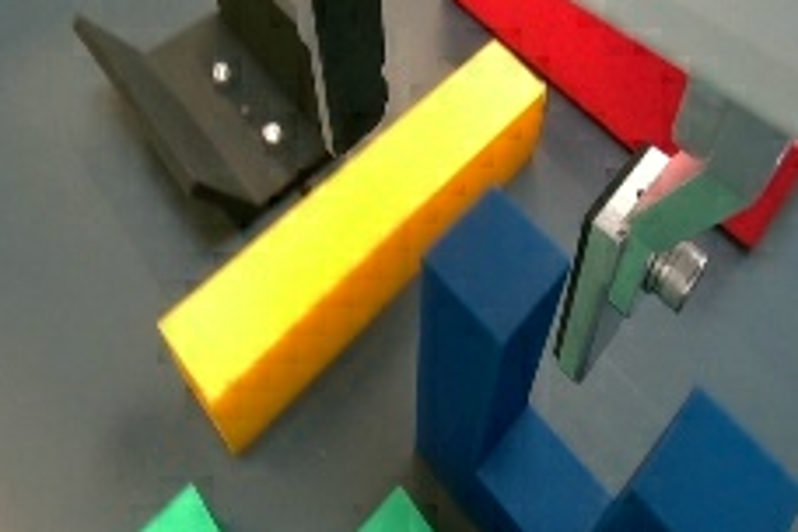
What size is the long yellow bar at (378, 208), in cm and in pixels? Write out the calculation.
True span ≈ 19.4 cm
Edges: (197, 390), (519, 68)
Span in pixels = √((519 − 197)² + (390 − 68)²) = 455 px
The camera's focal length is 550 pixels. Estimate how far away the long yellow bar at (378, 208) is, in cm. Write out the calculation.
Distance from the camera = focal length × true span / span in pixels = 550 × 19.4 / 455 = 23.5 cm
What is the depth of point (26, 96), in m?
0.31
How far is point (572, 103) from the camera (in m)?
0.33
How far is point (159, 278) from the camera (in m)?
0.27
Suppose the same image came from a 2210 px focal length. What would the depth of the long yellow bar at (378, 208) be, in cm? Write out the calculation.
Distance from the camera = focal length × true span / span in pixels = 2210 × 19.4 / 455 = 94.2 cm
